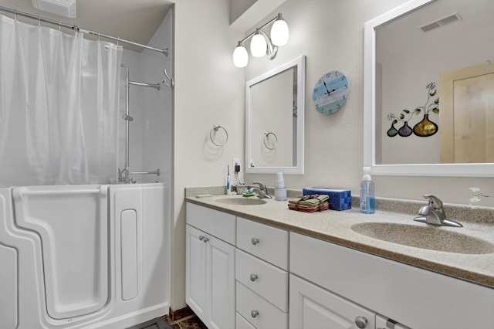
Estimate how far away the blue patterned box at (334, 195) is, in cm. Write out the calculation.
Opposite edges: (302, 195), (351, 198)
Real size ≈ 25.9 cm
Size in the image = √((351 − 302)² + (198 − 195)²) = 49 px
Focal length ≈ 250 px
Distance from the camera = focal length × real size / size in the image = 250 × 25.9 / 49 = 132.1 cm
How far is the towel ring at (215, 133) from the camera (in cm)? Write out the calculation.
Opposite edges: (218, 124), (218, 147)
Real size ≈ 18.1 cm
Size in the image = 147 − 124 = 23 px
Distance from the camera = focal length × real size / size in the image = 250 × 18.1 / 23 = 196.7 cm
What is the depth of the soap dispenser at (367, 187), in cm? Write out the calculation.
Opposite edges: (367, 167), (367, 213)
Real size ≈ 22.7 cm
Size in the image = 213 − 167 = 46 px
Distance from the camera = focal length × real size / size in the image = 250 × 22.7 / 46 = 123.4 cm
